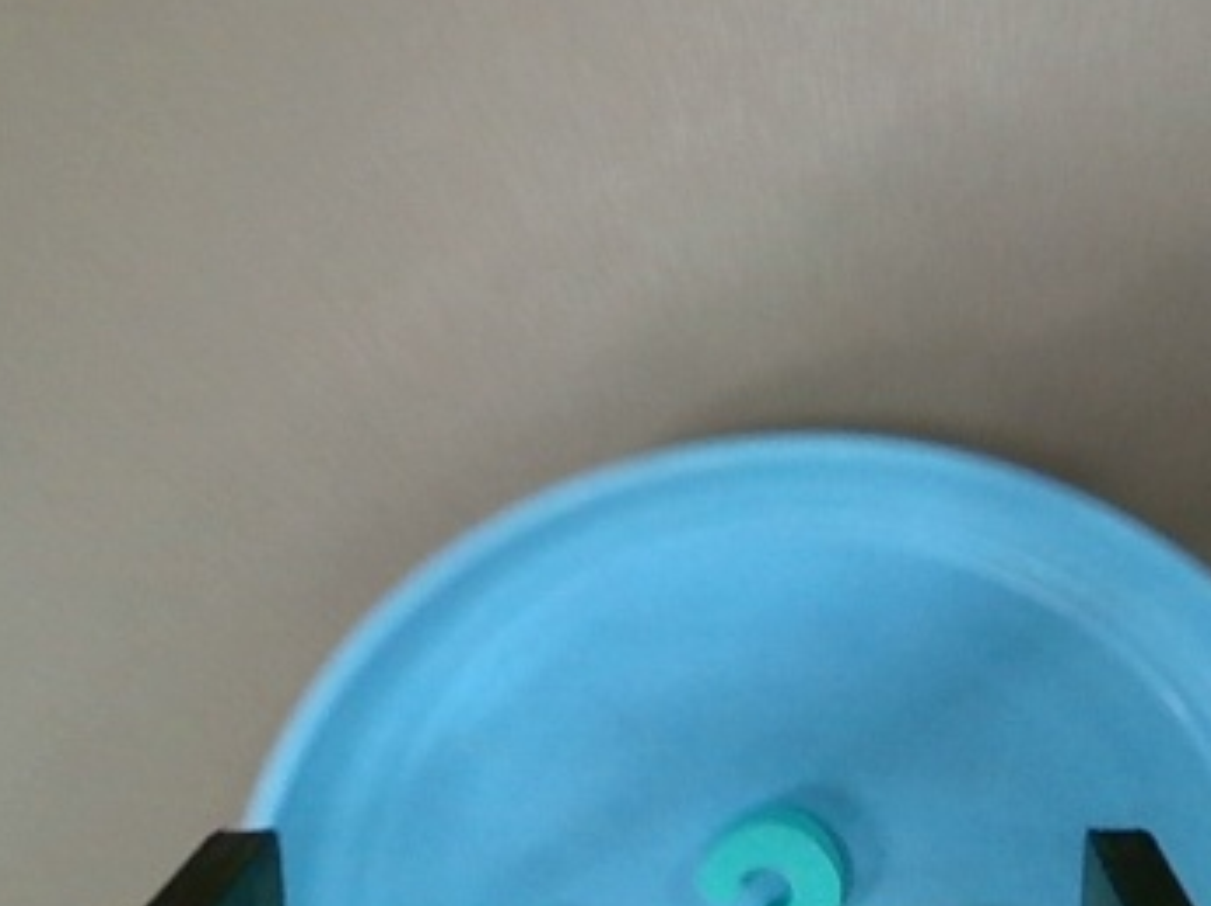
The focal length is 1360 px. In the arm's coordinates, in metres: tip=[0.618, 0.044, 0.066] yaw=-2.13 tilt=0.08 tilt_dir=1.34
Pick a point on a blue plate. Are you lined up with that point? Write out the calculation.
Blue plate: pixel (908, 641)
Going straight down, the gripper lands at: (747, 654)
Gap right in the picture ≈ 0.028 m
Gap up in the picture ≈ 0.003 m
Picture right, in the arm's axes = (cos(yaw), sin(yaw)) = (cos(-2.13), sin(-2.13)) = (-0.531, -0.848)
Picture up, in the arm's axes = (-sin(yaw), cos(yaw)) = (0.848, -0.531)
Move = gap right × picture right + gap up × picture up = 0.028 × (-0.531, -0.848) + 0.003 × (0.848, -0.531) = (-0.012, -0.025) m
Goal = tip + move = (0.618, 0.044) + (-0.012, -0.025) = (0.606, 0.019) m
Length of the move = √((-0.012)² + (-0.025)²) = 0.028 m
Lined up (within 0.02 m)? 0.028 ≥ 0.02, so no
